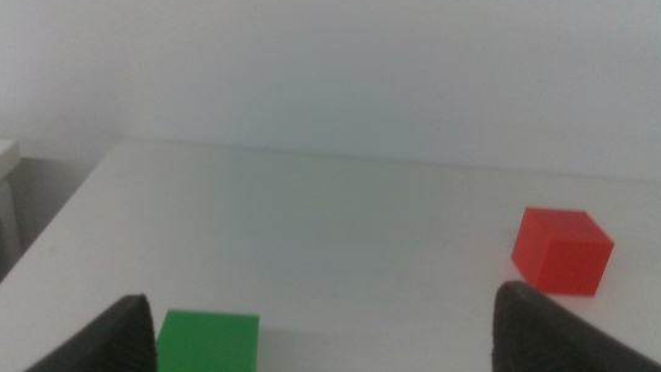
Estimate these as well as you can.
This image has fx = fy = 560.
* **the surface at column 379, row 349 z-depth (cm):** 37.7
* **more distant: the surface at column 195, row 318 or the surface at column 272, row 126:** surface at column 272, row 126
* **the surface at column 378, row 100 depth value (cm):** 63.0
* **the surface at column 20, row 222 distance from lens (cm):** 69.5
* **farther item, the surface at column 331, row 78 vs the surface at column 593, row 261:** surface at column 331, row 78
